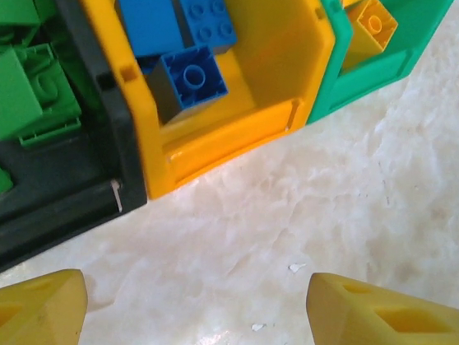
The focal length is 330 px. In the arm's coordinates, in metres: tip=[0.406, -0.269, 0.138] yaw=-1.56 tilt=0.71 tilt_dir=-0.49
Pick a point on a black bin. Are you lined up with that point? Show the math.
Black bin: at (35, 217)
Going straight down, the gripper lands at: (124, 251)
Offset right in the picture ≈ -0.049 m
Offset up in the picture ≈ 0.021 m
Picture right, in the arm's axes = (cos(yaw), sin(yaw)) = (cos(-1.56), sin(-1.56)) = (0.011, -1.000)
Picture up, in the arm's axes = (-sin(yaw), cos(yaw)) = (1.000, 0.011)
Move = offset right · picture right + offset up · picture up = -0.049 · (0.011, -1.000) + 0.021 · (1.000, 0.011) = (0.020, 0.049) m
Target = tip + move = (0.406, -0.269) + (0.020, 0.049) = (0.426, -0.220) m
Length of the move = √(0.020² + 0.049²) = 0.053 m
Lined up (within 0.02 m)? 0.053 ≥ 0.02, so no
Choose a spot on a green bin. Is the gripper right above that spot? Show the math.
Green bin: at (423, 20)
Going straight down, the gripper lands at: (124, 251)
Offset right in the picture ≈ 0.198 m
Offset up in the picture ≈ 0.166 m
Picture right, in the arm's axes = (cos(yaw), sin(yaw)) = (cos(-1.56), sin(-1.56)) = (0.011, -1.000)
Picture up, in the arm's axes = (-sin(yaw), cos(yaw)) = (1.000, 0.011)
Move = offset right · picture right + offset up · picture up = 0.198 · (0.011, -1.000) + 0.166 · (1.000, 0.011) = (0.168, -0.196) m
Target = tip + move = (0.406, -0.269) + (0.168, -0.196) = (0.574, -0.465) m
Length of the move = √(0.168² + (-0.196)²) = 0.258 m
Lined up (within 0.02 m)? 0.258 ≥ 0.02, so no
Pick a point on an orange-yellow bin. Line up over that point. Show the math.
Orange-yellow bin: at (266, 76)
Going straight down, the gripper lands at: (124, 251)
Offset right in the picture ≈ 0.086 m
Offset up in the picture ≈ 0.117 m
Picture right, in the arm's axes = (cos(yaw), sin(yaw)) = (cos(-1.56), sin(-1.56)) = (0.011, -1.000)
Picture up, in the arm's axes = (-sin(yaw), cos(yaw)) = (1.000, 0.011)
Move = offset right · picture right + offset up · picture up = 0.086 · (0.011, -1.000) + 0.117 · (1.000, 0.011) = (0.118, -0.085) m
Target = tip + move = (0.406, -0.269) + (0.118, -0.085) = (0.524, -0.354) m
Length of the move = √(0.118² + (-0.085)²) = 0.145 m
Lined up to begin with (within 0.02 m)? 0.145 ≥ 0.02, so no
